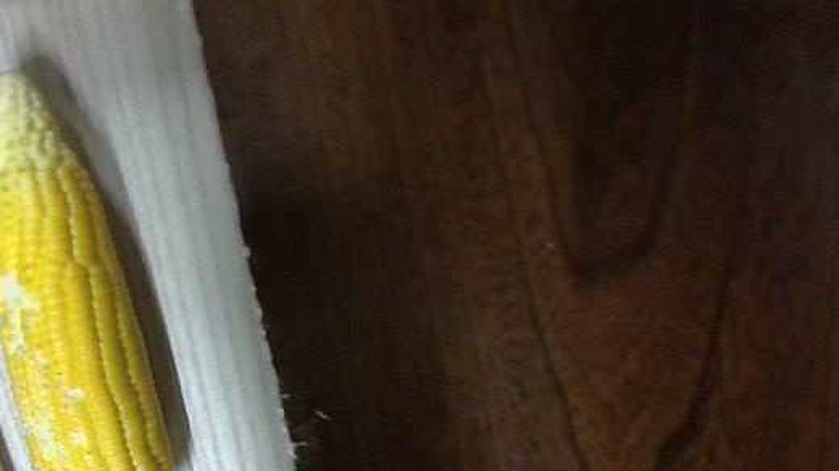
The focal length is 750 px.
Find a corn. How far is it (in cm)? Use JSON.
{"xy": [70, 331], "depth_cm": 26.5}
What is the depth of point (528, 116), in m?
0.209
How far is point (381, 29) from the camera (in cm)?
20.0
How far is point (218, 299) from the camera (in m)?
0.304
